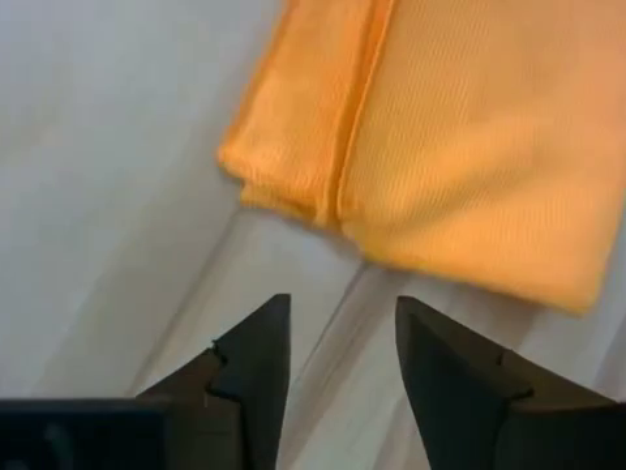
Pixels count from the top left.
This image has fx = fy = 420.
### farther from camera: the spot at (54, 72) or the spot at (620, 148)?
spot at (620, 148)

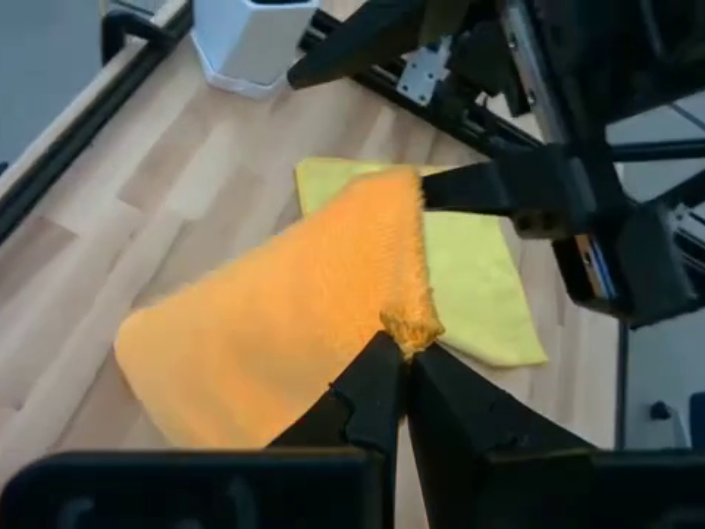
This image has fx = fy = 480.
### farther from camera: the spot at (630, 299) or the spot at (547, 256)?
spot at (547, 256)

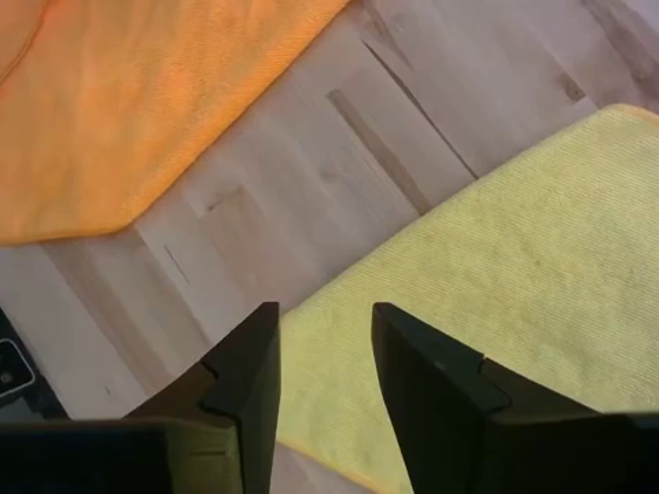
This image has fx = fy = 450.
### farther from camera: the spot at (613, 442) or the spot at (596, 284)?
spot at (596, 284)

